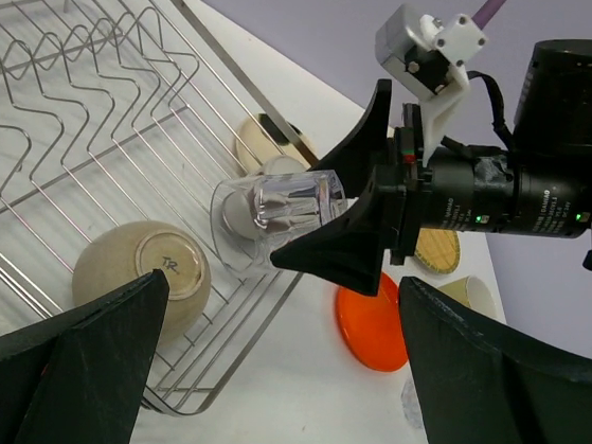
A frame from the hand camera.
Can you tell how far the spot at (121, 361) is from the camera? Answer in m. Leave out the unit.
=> 0.111
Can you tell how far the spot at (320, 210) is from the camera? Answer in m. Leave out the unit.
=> 0.311
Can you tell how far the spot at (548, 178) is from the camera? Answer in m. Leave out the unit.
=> 0.253
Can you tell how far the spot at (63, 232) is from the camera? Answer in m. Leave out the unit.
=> 0.378
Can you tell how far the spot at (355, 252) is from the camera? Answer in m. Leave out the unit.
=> 0.277
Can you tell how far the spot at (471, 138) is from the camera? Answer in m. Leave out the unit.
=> 0.910
